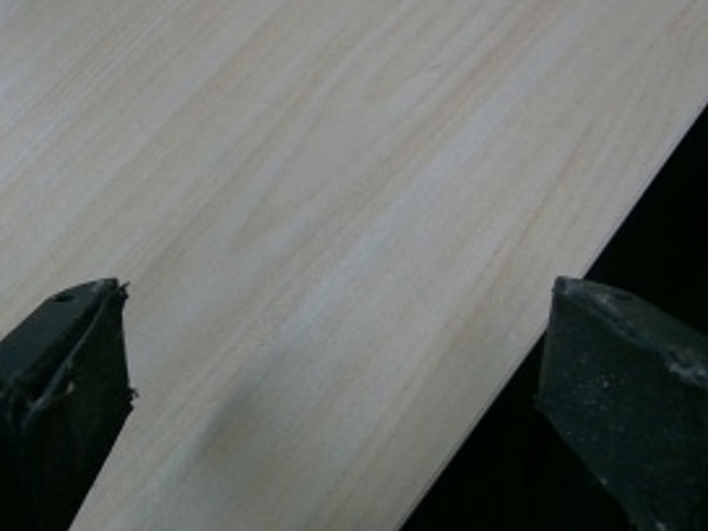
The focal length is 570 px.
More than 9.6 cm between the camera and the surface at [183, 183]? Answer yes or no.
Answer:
Yes.
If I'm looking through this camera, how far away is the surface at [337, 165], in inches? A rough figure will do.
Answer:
The camera is separated from the surface at [337, 165] by 6 in.
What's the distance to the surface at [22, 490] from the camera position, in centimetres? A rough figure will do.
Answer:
The surface at [22, 490] appears at a camera distance of 6 cm.
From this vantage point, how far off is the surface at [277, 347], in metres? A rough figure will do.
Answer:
Seen from the camera, the surface at [277, 347] lies at a depth of 0.13 m.
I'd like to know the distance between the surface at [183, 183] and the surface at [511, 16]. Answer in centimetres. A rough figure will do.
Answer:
The distance from the surface at [183, 183] to the surface at [511, 16] is 10 cm.
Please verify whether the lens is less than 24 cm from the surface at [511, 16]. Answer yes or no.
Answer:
Yes.
